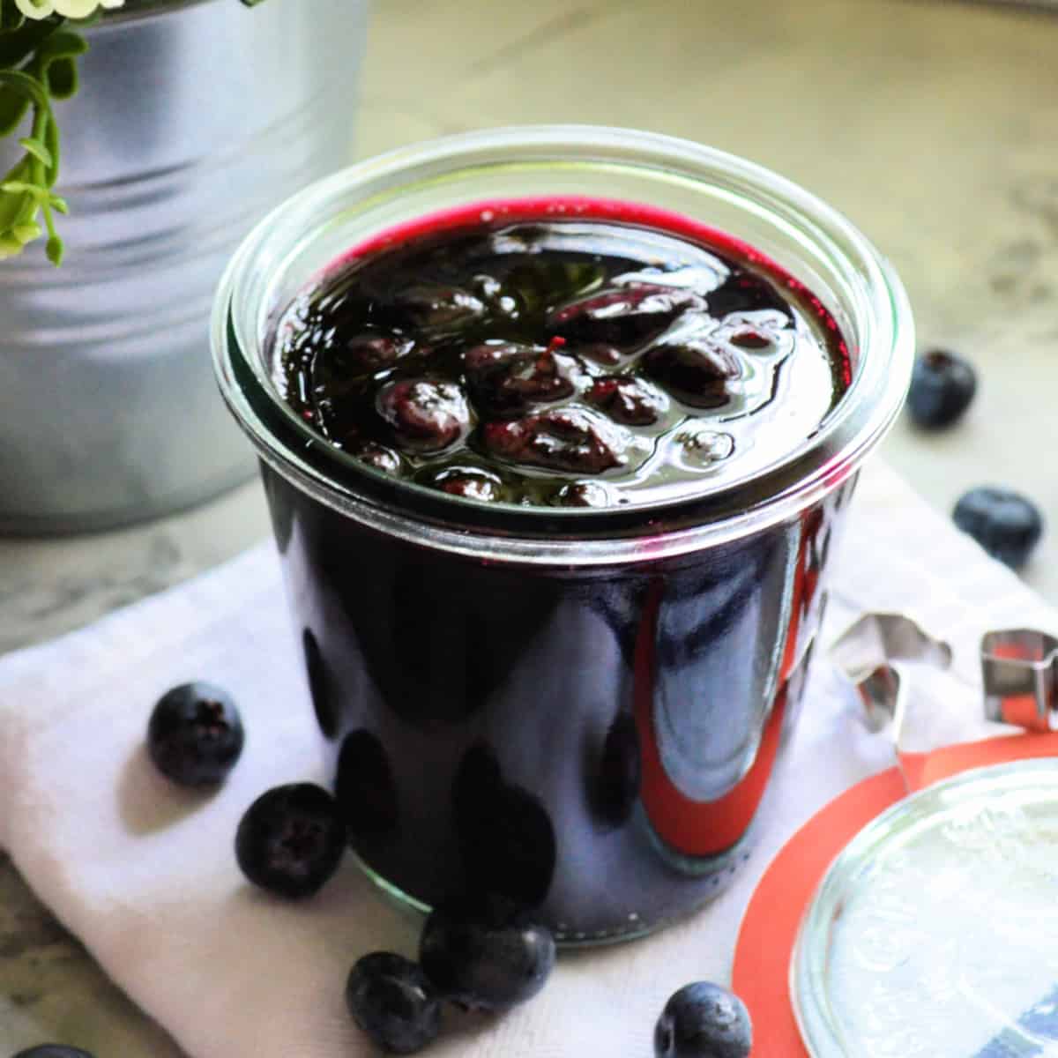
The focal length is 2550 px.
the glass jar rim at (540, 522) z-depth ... 33.8 cm
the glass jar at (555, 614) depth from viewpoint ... 35.6 cm
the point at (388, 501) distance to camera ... 34.4 cm
